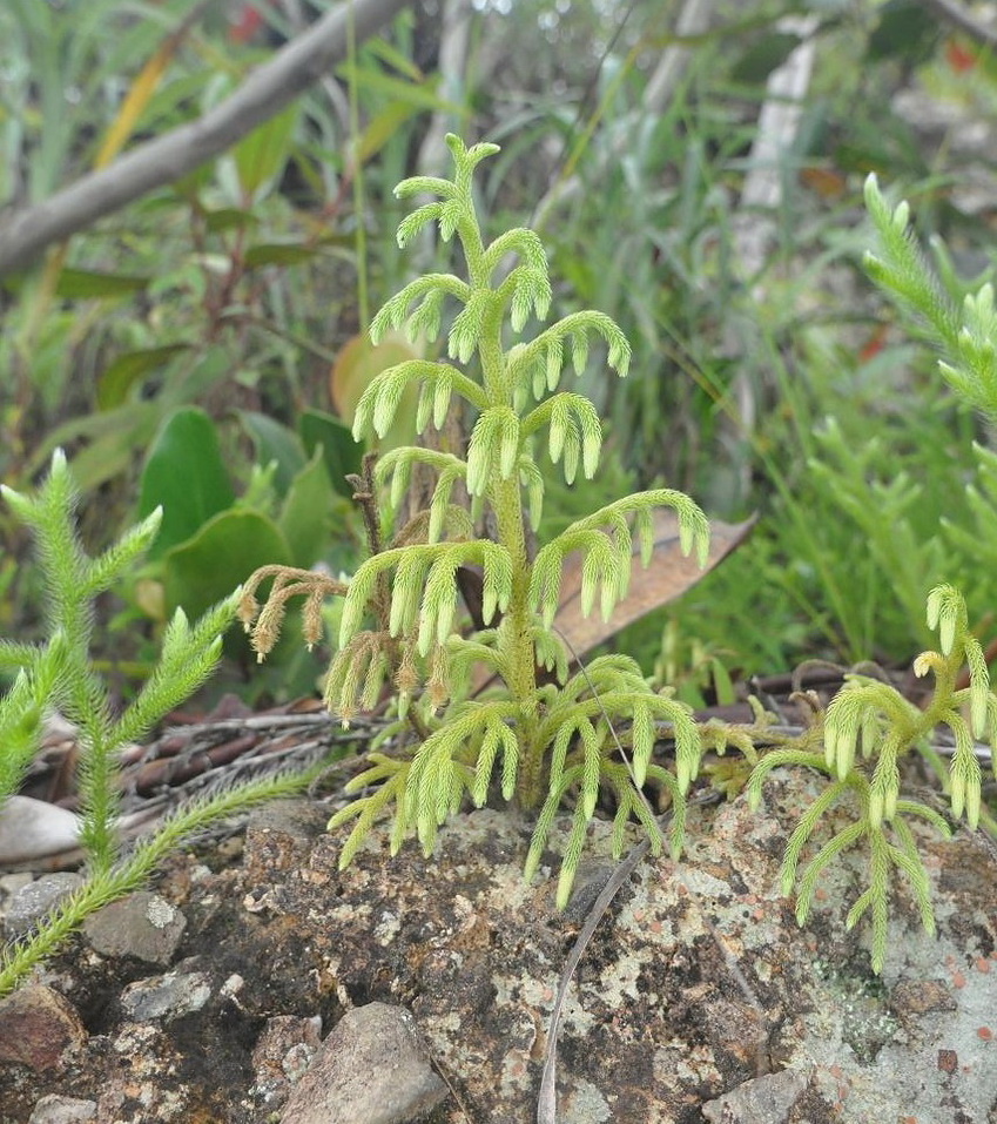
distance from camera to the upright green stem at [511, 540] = 540 mm.
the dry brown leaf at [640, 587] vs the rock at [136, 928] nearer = The rock.
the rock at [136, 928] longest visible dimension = 34 mm.
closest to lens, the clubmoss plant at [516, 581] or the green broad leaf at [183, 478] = The clubmoss plant.
